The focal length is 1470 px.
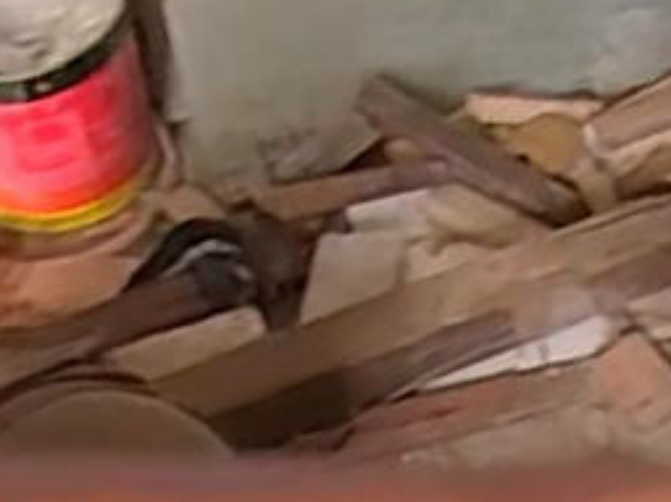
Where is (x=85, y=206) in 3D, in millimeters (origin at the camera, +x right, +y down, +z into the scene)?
(-185, -34, 1105)

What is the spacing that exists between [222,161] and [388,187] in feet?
0.48

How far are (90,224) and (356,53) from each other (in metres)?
0.24

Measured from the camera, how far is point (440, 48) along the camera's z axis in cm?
114.4

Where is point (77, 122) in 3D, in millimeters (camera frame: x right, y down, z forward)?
(-180, -91, 1042)

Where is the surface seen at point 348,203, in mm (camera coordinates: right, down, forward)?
(10, -35, 1079)

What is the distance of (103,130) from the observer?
3.494 feet

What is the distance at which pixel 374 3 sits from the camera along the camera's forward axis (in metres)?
1.13

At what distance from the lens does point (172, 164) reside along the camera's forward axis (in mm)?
1136

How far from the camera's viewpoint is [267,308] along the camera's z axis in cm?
104.6

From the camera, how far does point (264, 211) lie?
1076 mm

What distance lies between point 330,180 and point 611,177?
8.17 inches

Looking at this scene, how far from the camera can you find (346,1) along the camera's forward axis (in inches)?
44.51

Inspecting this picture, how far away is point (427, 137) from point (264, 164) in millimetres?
125

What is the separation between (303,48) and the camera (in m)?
1.13

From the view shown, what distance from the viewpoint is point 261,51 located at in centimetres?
112.5
